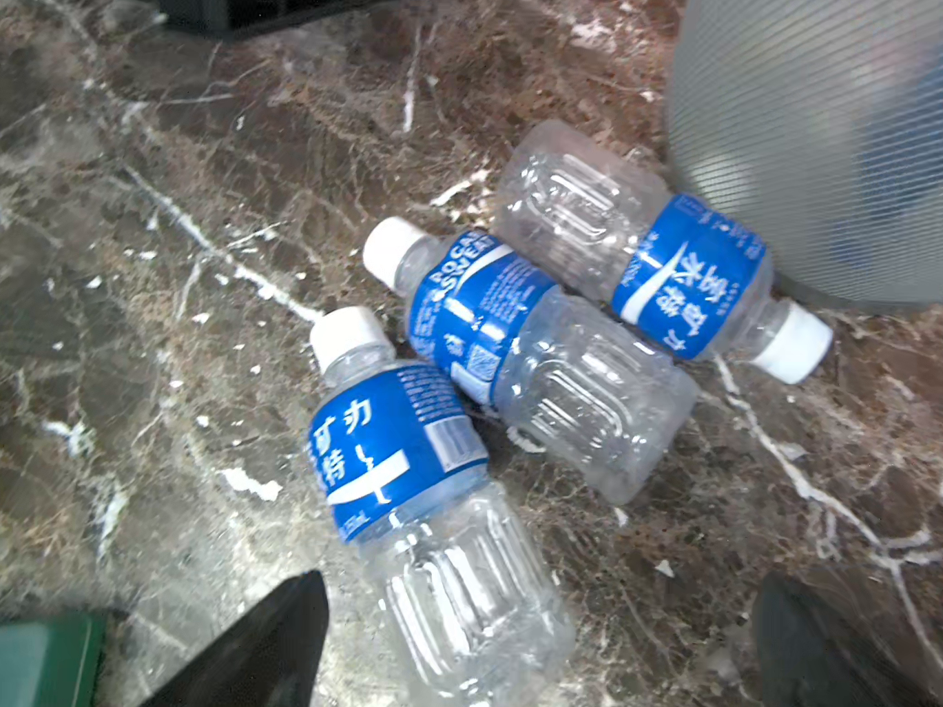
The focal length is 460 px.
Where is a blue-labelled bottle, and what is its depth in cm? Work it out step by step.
Location: (627, 241)
Edges: (510, 163), (820, 362)
Apparent span = √((820 − 510)² + (362 − 163)²) = 368 px
Actual span ≈ 16.1 cm
Distance from the camera = focal length × actual span / apparent span = 460 × 16.1 / 368 = 20.1 cm
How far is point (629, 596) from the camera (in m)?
0.212
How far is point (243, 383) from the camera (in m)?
0.245
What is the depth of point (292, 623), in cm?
8.4
